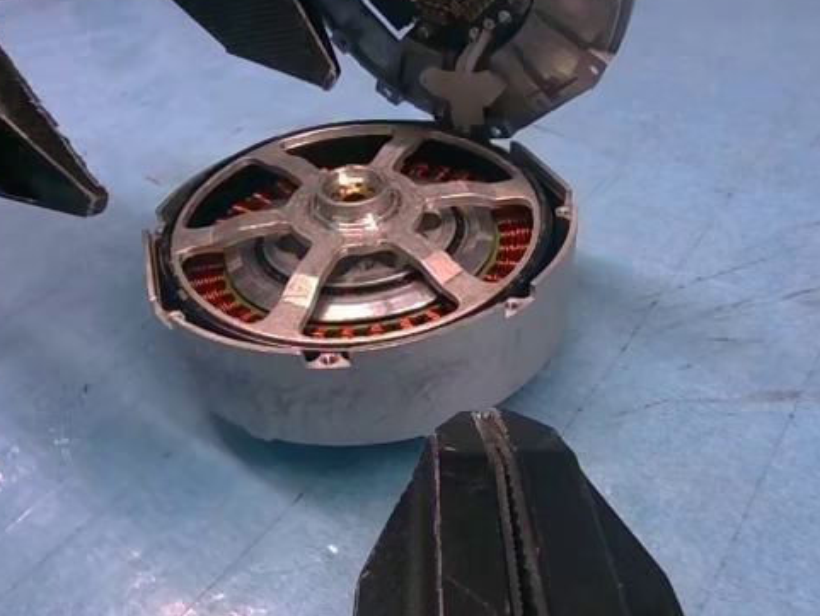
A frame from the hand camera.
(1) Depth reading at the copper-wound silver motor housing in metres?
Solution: The copper-wound silver motor housing sits about 0.139 m away.
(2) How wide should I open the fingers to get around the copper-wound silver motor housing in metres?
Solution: Close to 0.085 m.
